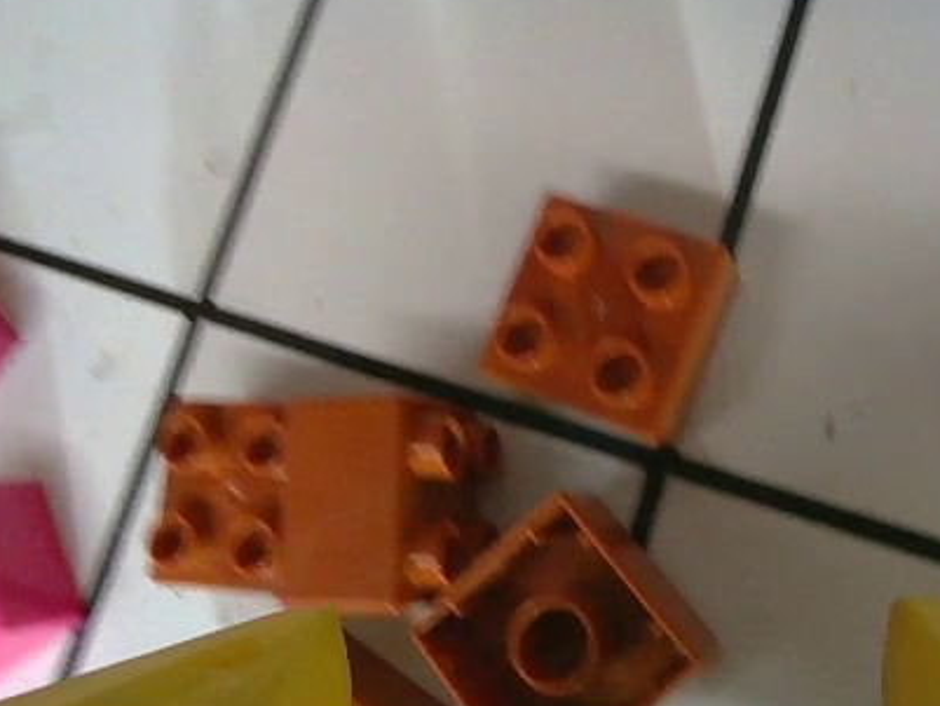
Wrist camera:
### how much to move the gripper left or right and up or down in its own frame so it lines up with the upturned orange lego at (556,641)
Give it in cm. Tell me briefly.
Shift 0.7 centimetres left and 3.2 centimetres down.

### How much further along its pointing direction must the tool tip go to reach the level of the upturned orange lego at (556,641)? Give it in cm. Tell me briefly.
3.3 centimetres or so.

